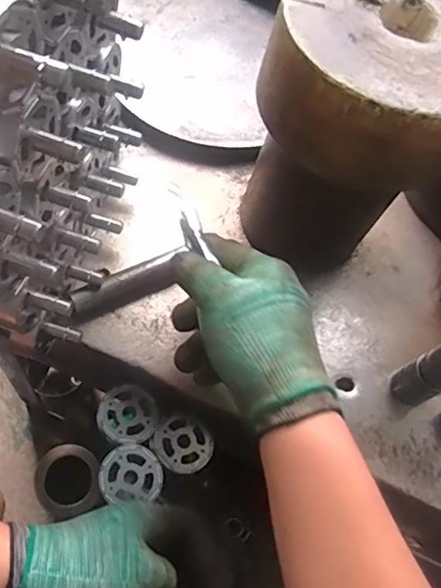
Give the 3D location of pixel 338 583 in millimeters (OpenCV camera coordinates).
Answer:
(57, 145, 279)

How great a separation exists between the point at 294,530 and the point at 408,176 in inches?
8.76

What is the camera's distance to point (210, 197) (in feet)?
1.71

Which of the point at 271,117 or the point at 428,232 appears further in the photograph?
the point at 428,232

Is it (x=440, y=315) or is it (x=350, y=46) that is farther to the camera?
(x=440, y=315)

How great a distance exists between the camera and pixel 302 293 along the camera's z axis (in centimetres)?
36.0

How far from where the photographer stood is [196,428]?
1.546 feet

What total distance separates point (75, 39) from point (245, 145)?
0.25 meters

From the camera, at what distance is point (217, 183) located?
0.53 m

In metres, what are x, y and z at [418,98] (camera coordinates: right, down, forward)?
(0.103, -0.104, 0.301)

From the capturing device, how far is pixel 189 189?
0.52 m

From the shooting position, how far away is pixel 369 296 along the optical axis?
504mm

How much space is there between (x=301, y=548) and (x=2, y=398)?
66.4 centimetres

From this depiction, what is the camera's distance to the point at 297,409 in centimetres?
30.6

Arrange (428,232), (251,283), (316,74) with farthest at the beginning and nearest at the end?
(428,232) > (251,283) > (316,74)

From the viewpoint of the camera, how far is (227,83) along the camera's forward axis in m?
0.56

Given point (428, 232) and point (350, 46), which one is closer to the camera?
point (350, 46)

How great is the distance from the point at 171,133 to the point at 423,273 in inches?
10.67

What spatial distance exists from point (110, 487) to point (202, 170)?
30.7 centimetres

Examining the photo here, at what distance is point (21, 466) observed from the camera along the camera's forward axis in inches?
31.34

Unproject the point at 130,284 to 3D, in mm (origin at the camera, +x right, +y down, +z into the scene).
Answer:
(-78, -9, 450)

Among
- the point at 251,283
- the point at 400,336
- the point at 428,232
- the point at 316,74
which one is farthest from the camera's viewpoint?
the point at 428,232
